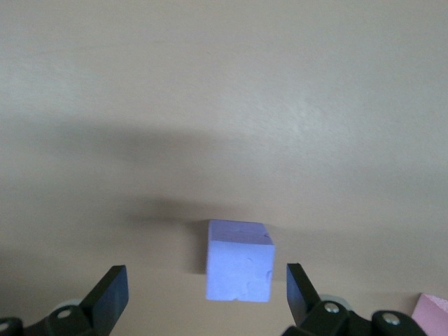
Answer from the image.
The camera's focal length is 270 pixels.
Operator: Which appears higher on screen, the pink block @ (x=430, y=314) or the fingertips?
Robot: The fingertips
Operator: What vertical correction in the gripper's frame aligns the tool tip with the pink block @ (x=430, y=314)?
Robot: 0.115 m down
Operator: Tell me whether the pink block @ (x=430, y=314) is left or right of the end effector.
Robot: Right
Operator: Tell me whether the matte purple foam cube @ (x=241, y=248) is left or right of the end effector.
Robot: Right
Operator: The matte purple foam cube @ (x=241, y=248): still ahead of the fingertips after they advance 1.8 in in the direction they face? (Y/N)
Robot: Y
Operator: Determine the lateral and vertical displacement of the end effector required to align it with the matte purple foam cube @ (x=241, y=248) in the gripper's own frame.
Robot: 0.026 m right / 0.022 m down
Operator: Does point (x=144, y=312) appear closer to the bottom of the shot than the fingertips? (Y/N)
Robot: Y
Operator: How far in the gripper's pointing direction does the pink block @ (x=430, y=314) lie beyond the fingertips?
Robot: 0.118 m
